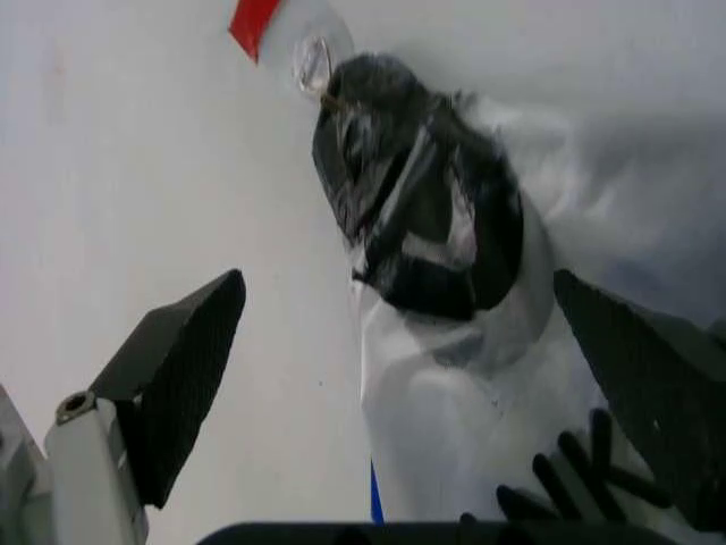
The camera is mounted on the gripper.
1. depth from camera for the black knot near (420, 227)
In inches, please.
6.0 inches
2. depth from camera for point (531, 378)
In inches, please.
5.7 inches
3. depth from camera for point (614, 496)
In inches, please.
5.2 inches
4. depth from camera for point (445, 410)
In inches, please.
6.7 inches
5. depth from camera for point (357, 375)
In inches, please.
9.3 inches
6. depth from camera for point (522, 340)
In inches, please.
5.6 inches
